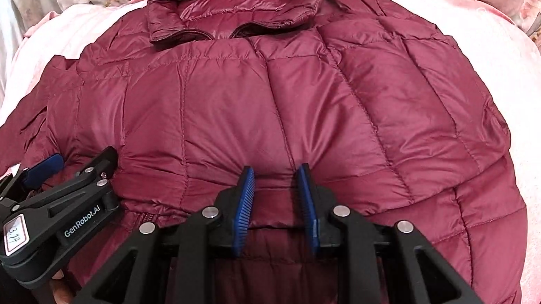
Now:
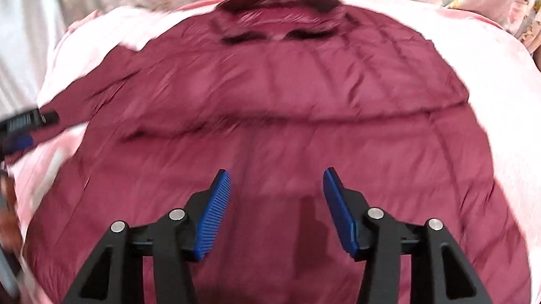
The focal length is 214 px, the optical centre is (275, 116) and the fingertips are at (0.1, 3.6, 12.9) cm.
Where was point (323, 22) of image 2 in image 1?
[291, 10]
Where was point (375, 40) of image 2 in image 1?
[372, 37]
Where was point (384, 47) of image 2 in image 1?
[386, 49]
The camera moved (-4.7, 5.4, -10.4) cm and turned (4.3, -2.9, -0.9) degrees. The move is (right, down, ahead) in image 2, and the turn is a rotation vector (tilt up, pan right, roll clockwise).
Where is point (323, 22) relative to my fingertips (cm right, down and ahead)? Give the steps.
Same point in image 1: (291, 10)
Lens distortion: too large to triangulate
Depth ≈ 30.0 cm
Right of the camera ≈ 7.3 cm
Down from the camera ≈ -14.3 cm
Offset = (right, down, depth) - fingertips = (7.3, -14.3, 30.0) - (0.1, 3.6, 12.9) = (7.2, -17.9, 17.1) cm
Between the fingers? no
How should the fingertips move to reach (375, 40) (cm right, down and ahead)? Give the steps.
Same point in image 1: (372, 37)
Lens distortion: too large to triangulate
Depth ≈ 28.2 cm
Right of the camera ≈ 15.0 cm
Down from the camera ≈ -11.4 cm
Offset = (right, down, depth) - fingertips = (15.0, -11.4, 28.2) - (0.1, 3.6, 12.9) = (14.9, -15.0, 15.3) cm
Between the fingers? no
